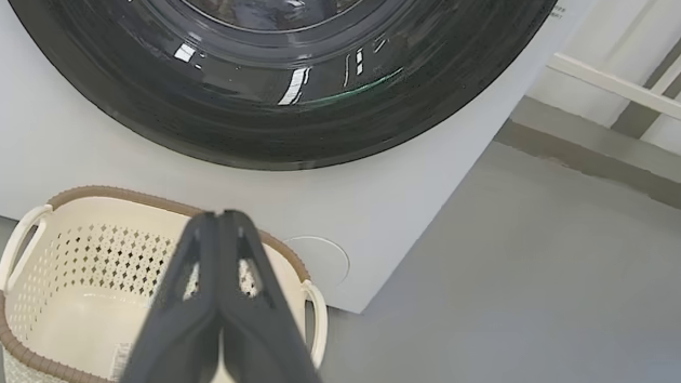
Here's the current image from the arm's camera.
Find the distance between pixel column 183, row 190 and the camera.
57.3 centimetres
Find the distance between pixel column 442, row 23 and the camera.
46.0 centimetres
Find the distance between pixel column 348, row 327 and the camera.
74.1 centimetres
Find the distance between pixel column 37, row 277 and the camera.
49.3 centimetres
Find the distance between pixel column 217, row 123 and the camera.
48.3 centimetres
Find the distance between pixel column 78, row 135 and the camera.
51.5 centimetres
